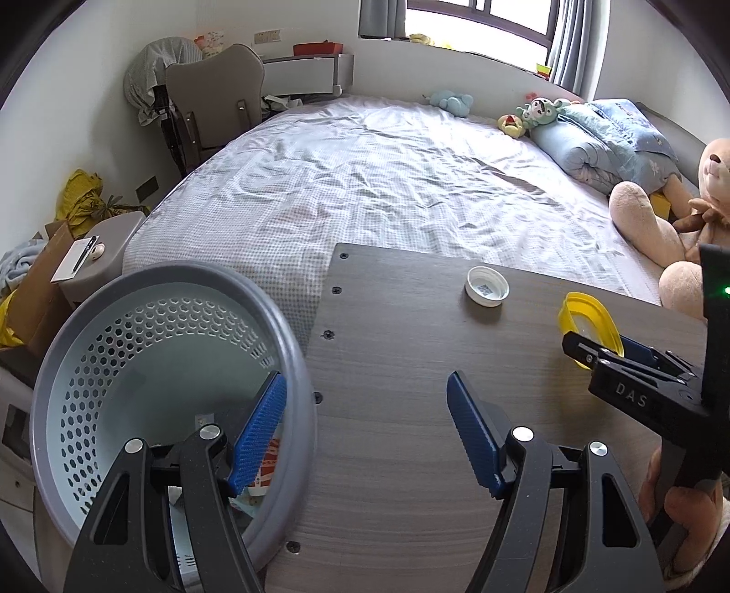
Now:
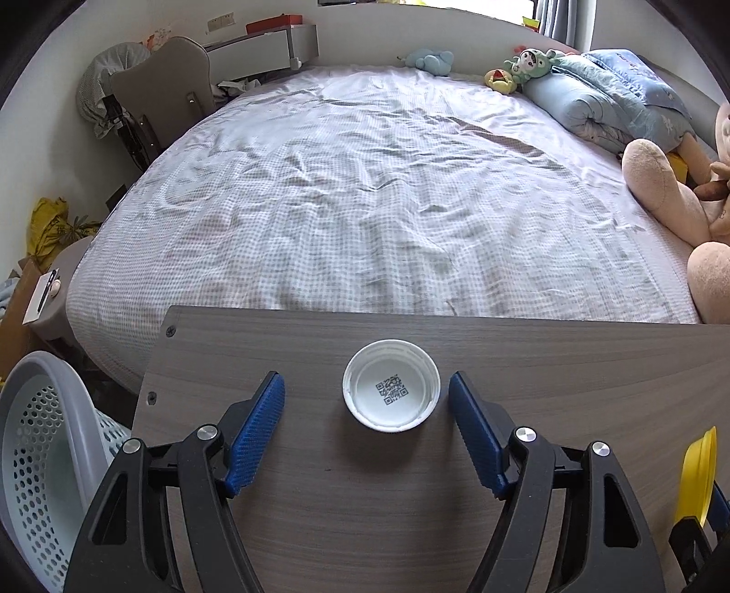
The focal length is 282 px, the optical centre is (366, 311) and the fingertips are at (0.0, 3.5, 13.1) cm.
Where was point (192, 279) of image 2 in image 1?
[291, 248]
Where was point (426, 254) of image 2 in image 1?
[468, 252]
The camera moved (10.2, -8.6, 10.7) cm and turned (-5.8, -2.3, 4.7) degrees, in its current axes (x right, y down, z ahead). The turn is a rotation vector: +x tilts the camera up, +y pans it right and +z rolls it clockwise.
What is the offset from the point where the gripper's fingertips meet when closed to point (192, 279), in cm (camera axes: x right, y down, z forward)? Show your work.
Match in image 1: (291, 248)
Lens distortion: too large to triangulate
Estimated depth ≈ 28.4 cm
Right of the camera ≈ -20.5 cm
Down from the camera ≈ -3.8 cm
From the fingertips = (right, down, depth) - fingertips = (-20.5, -3.8, 28.4) - (0.0, 3.5, 13.1) = (-20.5, -7.3, 15.3) cm
If I closed now, would that point be between the fingertips? no
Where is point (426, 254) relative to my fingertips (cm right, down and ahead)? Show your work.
Match in image 1: (468, 252)
Lens distortion: too large to triangulate
Estimated depth ≈ 29.0 cm
Right of the camera ≈ 6.4 cm
Down from the camera ≈ -6.0 cm
From the fingertips = (right, down, depth) - fingertips = (6.4, -6.0, 29.0) - (0.0, 3.5, 13.1) = (6.4, -9.5, 15.9) cm
If I closed now, would that point be between the fingertips? no
